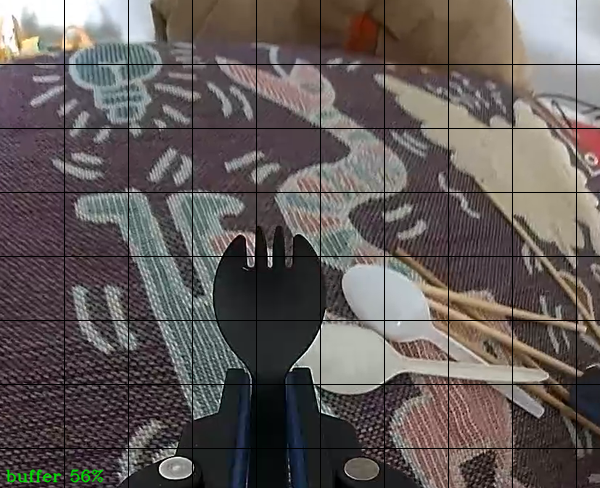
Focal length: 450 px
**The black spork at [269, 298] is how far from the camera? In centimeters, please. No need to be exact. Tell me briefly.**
The depth is 12cm.

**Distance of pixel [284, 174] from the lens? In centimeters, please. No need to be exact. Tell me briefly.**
29cm.

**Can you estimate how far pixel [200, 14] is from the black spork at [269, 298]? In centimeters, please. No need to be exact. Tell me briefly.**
Just about 53cm.

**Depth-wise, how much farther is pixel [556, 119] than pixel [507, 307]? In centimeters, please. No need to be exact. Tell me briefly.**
About 26cm.

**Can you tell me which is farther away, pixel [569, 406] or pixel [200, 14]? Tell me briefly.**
My answer is pixel [200, 14].

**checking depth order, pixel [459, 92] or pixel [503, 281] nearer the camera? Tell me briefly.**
That's pixel [503, 281].

